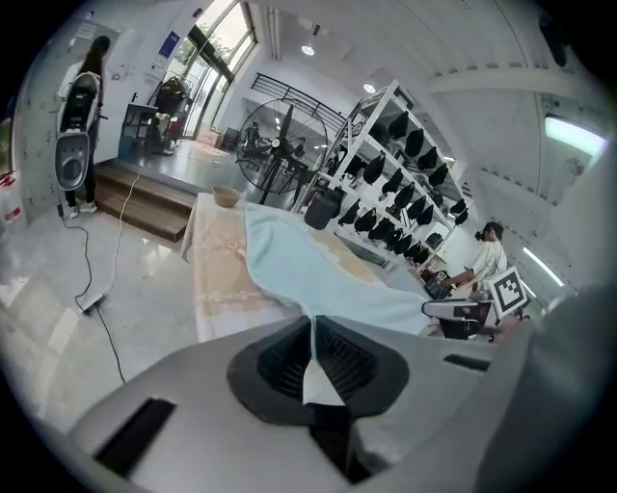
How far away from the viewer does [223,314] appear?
0.219 meters

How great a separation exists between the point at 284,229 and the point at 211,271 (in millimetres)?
345

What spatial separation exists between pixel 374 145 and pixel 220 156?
388.4cm

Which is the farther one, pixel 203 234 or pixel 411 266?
pixel 411 266

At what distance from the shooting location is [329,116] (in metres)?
4.909

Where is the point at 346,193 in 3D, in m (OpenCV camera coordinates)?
(0.310, -0.427, 1.162)

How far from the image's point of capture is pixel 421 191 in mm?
1224

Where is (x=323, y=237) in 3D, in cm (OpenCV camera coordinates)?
(7.2, -3.4, 74.7)

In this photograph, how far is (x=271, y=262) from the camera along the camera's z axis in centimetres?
38.3

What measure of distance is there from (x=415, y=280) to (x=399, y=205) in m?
0.865

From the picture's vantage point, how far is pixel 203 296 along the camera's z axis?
0.224 metres

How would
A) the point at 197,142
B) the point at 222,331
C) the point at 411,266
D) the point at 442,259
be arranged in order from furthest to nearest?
the point at 442,259, the point at 197,142, the point at 411,266, the point at 222,331

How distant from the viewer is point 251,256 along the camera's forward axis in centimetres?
37.0

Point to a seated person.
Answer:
(486,257)

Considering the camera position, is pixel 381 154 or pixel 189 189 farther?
pixel 189 189

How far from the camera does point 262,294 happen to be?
0.983 ft

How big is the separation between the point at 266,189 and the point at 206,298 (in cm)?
121.7

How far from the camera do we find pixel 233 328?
0.209 metres
